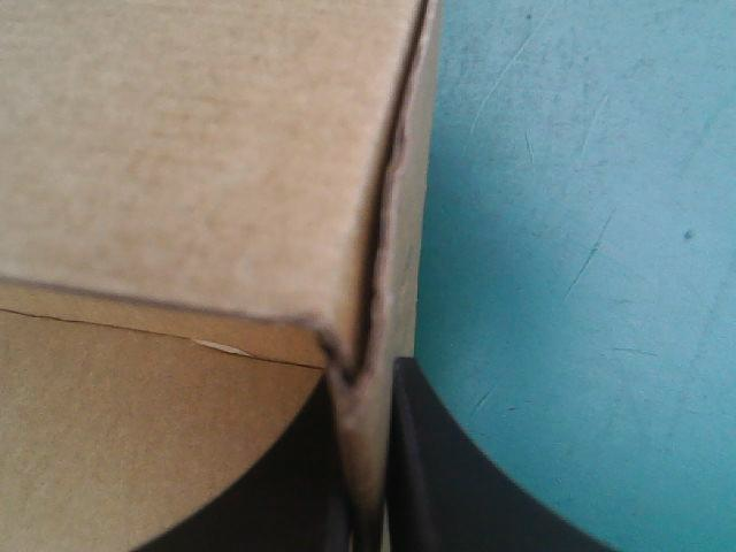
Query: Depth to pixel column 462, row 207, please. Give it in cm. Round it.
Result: Approx. 26cm
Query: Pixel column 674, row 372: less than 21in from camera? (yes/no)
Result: Yes
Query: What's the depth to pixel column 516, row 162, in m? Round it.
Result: Approx. 0.25m
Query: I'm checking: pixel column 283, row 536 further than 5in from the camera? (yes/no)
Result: No
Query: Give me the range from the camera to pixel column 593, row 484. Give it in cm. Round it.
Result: Approx. 26cm
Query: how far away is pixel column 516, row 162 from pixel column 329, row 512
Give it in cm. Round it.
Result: Approx. 21cm
